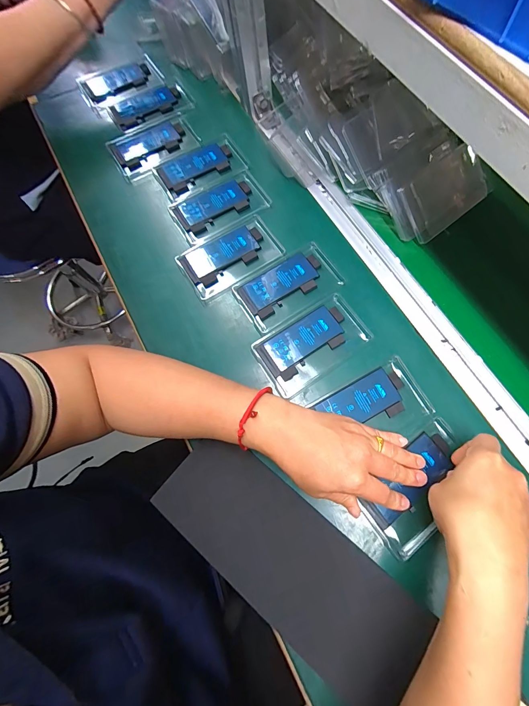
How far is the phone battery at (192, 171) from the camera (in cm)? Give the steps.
Opposite edges: (163, 183), (231, 149)
True span ≈ 11.3 cm
Span in the image = √((231 − 163)² + (183 − 149)²) = 76 px
Focal length ≈ 310 px
Depth = focal length × true span / span in the image = 310 × 11.3 / 76 = 46.1 cm
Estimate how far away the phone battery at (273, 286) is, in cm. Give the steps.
Opposite edges: (246, 307), (318, 262)
True span ≈ 11.0 cm
Span in the image = √((318 − 246)² + (307 − 262)²) = 85 px
Depth = focal length × true span / span in the image = 310 × 11.0 / 85 = 40.1 cm
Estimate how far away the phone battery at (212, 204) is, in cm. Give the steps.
Opposite edges: (180, 224), (250, 187)
True span ≈ 11.0 cm
Span in the image = √((250 − 180)² + (224 − 187)²) = 79 px
Depth = focal length × true span / span in the image = 310 × 11.0 / 79 = 43.2 cm
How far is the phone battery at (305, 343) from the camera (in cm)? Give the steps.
Opposite edges: (266, 366), (343, 318)
True span ≈ 10.8 cm
Span in the image = √((343 − 266)² + (366 − 318)²) = 91 px
Depth = focal length × true span / span in the image = 310 × 10.8 / 91 = 36.8 cm
